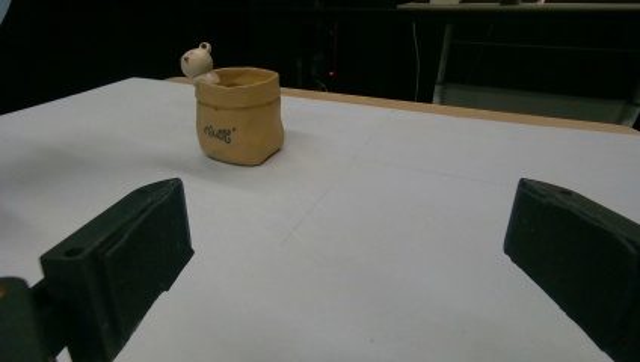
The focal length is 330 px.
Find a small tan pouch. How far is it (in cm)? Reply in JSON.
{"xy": [239, 122], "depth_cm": 28.7}
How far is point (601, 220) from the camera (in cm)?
6.7
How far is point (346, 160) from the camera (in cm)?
31.7
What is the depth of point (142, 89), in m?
0.551
